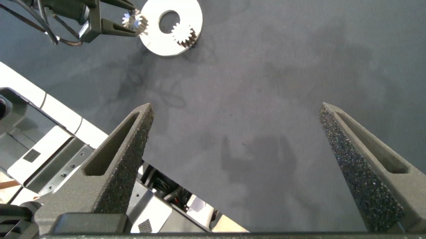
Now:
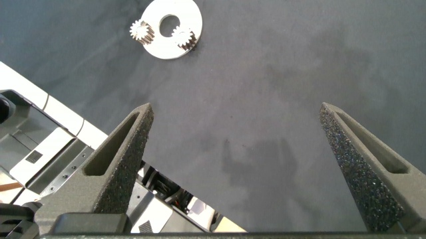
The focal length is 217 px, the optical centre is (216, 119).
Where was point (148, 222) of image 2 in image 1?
[147, 220]
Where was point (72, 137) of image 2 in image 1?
[70, 135]
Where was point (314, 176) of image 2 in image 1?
[314, 174]
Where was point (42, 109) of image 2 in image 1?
[40, 108]
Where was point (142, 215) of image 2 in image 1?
[142, 214]
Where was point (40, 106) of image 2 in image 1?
[38, 104]
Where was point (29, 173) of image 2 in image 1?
[27, 172]
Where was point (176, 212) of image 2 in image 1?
[176, 210]
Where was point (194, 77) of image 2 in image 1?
[193, 74]
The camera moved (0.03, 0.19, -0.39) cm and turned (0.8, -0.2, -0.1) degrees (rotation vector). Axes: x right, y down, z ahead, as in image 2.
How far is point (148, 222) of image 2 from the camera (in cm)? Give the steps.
Match in image 1: (147, 220)
Lens distortion: small
Without the rotation = (147, 220) rotated by (-0.8, 0.2, 0.1) degrees = (147, 223)
Shift in x = 147 - 148 = -1 px, too small to triangulate
Depth ≈ 41.5 cm
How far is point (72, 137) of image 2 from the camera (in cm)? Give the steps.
Match in image 1: (70, 135)
Lens distortion: small
Without the rotation = (70, 135) rotated by (-0.8, 0.2, 0.1) degrees = (71, 138)
Shift in x = 71 - 72 = -1 px, too small to triangulate
Depth ≈ 51.9 cm
